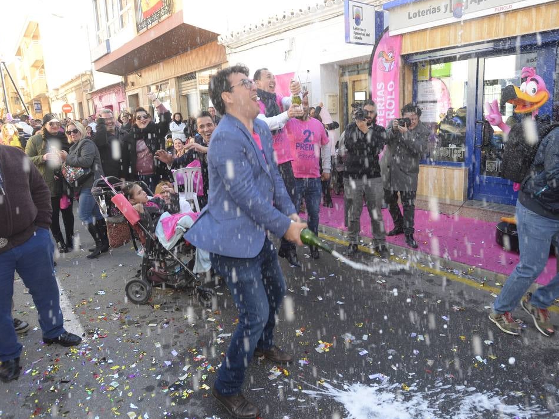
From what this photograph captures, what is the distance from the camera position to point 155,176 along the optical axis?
6808 millimetres

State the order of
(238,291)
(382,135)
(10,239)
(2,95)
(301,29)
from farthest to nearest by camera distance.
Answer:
(2,95), (301,29), (382,135), (10,239), (238,291)

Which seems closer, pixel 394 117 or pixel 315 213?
pixel 315 213

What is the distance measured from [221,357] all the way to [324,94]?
7891 millimetres

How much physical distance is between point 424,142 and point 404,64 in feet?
10.8

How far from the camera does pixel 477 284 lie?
431 cm

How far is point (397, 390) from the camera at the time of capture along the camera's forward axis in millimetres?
2733

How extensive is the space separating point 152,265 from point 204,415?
2083 millimetres

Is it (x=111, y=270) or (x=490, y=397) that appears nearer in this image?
(x=490, y=397)

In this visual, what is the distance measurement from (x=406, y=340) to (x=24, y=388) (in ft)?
9.67

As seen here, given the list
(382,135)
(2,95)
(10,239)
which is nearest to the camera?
(10,239)

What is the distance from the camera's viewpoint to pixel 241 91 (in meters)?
2.43

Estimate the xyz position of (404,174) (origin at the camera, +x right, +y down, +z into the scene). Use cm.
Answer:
(180, -50, 558)

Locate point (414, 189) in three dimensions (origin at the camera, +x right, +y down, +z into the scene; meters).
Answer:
(1.95, -0.29, 5.59)

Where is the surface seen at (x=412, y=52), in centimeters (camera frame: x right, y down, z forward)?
(264, -311, 761)

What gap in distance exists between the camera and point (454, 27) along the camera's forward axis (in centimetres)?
679

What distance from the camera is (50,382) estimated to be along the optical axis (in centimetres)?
319

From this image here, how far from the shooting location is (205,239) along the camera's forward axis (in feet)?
8.05

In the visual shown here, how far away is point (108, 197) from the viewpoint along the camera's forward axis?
587 cm

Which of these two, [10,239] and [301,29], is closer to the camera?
[10,239]

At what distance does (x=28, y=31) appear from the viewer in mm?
47077

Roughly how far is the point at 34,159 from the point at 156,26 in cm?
1075

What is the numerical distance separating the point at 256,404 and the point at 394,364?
1.06 meters
